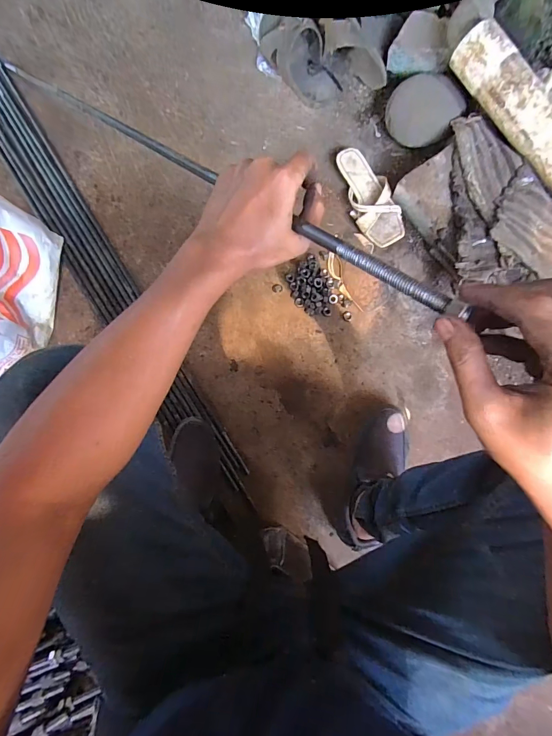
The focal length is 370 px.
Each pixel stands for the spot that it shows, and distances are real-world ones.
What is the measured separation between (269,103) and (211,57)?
0.191m

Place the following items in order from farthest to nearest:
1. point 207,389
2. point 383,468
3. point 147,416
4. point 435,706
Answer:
1. point 207,389
2. point 383,468
3. point 435,706
4. point 147,416

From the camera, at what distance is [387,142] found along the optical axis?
85.7 centimetres

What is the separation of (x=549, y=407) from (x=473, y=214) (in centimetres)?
67.7

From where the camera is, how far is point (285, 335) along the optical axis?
0.780 m

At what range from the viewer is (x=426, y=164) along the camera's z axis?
2.479 feet

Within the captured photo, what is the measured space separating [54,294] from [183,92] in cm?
56.6

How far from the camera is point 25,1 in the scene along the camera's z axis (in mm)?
900

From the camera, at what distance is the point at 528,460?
201 mm

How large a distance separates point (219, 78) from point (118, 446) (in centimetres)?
97.3

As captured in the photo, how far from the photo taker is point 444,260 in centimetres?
77.7

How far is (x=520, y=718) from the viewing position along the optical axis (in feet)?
2.157

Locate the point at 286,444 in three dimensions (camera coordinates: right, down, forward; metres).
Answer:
(0.021, 0.154, 0.745)

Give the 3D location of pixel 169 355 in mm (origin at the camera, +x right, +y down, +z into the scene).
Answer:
(-85, -10, 292)

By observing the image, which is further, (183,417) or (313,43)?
(313,43)

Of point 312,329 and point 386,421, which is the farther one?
point 312,329

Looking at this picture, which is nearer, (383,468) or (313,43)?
(383,468)

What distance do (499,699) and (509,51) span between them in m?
1.001

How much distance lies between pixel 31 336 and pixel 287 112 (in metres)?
0.754

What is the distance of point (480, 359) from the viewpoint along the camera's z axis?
211 millimetres

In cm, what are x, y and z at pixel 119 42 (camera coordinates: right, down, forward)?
(-37.8, -78.5, 88.7)

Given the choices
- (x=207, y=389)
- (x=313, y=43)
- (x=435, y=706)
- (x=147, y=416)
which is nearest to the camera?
(x=147, y=416)

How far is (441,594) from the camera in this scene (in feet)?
1.194
